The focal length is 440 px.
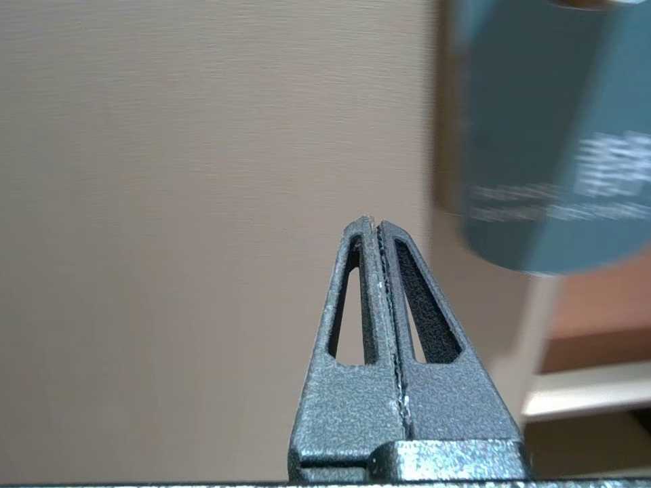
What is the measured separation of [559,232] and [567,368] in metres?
0.515

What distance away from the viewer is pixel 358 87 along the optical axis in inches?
8.51

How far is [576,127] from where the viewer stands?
6.53 inches

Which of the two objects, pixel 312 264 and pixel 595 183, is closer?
pixel 595 183

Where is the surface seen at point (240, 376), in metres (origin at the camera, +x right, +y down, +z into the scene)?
(-0.065, 0.102, 0.337)

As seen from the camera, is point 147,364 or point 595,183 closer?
point 595,183

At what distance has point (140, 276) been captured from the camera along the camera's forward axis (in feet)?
0.892

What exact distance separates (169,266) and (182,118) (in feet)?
0.307

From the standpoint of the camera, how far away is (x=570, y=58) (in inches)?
6.04

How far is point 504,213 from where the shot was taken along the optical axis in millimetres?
197

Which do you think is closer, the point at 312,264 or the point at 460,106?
the point at 460,106

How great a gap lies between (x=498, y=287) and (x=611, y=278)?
44.6 centimetres

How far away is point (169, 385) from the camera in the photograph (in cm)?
33.5

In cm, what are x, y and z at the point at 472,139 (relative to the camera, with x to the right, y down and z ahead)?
(6.2, -4.4, 18.2)

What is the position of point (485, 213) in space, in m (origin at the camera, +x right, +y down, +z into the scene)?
(0.074, -0.014, 0.201)

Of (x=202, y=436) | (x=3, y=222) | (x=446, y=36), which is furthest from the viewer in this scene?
(x=202, y=436)

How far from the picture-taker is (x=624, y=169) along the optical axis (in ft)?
0.568

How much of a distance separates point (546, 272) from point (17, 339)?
325 mm

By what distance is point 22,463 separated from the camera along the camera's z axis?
0.373 metres

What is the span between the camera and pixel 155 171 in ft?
0.766

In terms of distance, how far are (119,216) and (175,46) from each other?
0.326 feet

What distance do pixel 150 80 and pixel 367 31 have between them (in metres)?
0.103

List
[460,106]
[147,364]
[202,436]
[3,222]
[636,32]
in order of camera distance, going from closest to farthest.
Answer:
[636,32], [460,106], [3,222], [147,364], [202,436]
